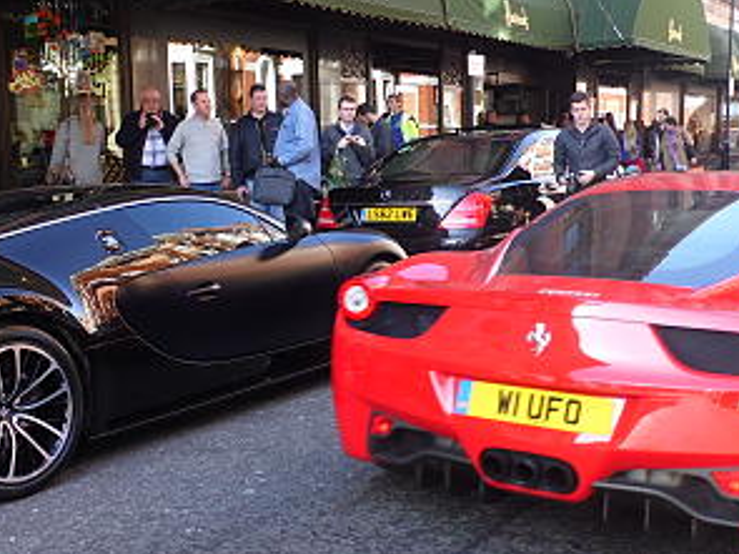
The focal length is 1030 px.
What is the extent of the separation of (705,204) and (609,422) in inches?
50.9

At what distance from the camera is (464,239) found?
863 centimetres

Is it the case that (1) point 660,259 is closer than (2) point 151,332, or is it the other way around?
(1) point 660,259

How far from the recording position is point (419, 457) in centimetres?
351

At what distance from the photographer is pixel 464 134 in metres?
10.0

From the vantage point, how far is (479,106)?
848 inches

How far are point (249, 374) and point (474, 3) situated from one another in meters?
12.1

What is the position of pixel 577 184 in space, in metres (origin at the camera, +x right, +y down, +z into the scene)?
(1.96, -0.86, 9.92)

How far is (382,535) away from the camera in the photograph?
362 centimetres

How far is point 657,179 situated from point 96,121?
8.26 m

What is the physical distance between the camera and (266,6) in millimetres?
14663

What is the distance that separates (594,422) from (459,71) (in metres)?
17.8

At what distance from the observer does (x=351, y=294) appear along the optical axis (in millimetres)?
3753

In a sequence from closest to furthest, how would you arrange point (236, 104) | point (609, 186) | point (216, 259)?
1. point (609, 186)
2. point (216, 259)
3. point (236, 104)

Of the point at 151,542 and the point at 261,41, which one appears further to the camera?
the point at 261,41

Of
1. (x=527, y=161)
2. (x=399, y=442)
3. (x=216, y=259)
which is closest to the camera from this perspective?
(x=399, y=442)

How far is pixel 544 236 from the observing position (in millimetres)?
4018

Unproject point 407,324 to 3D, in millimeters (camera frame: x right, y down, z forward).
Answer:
(128, 167, 3573)

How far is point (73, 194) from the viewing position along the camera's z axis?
502 centimetres

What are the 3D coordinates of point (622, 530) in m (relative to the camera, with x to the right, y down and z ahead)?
(0.89, 0.89, 3.62)

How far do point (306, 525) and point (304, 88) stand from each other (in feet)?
42.6

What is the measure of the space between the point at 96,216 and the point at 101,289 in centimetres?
42

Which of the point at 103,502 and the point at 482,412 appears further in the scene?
the point at 103,502
